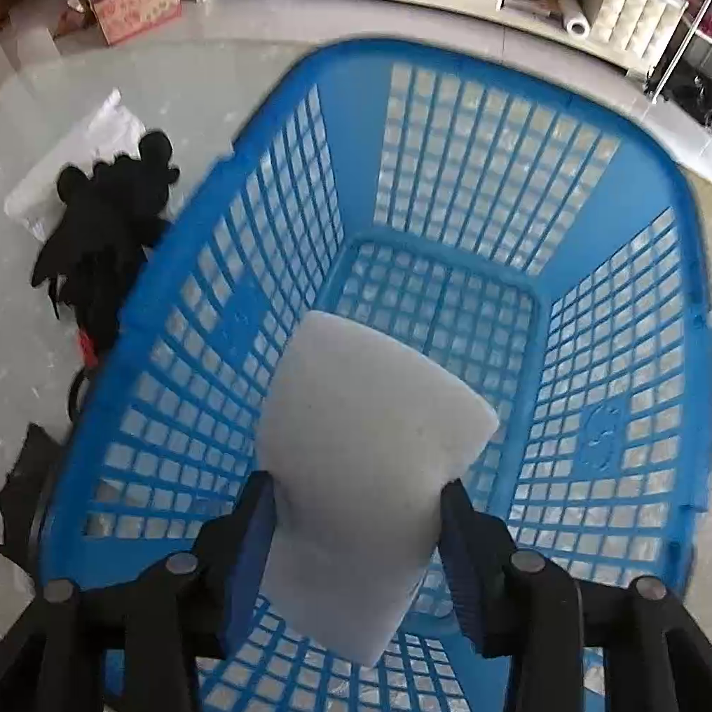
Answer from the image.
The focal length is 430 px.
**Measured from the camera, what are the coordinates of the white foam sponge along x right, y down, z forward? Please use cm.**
(0.2, 1.7, 10.5)

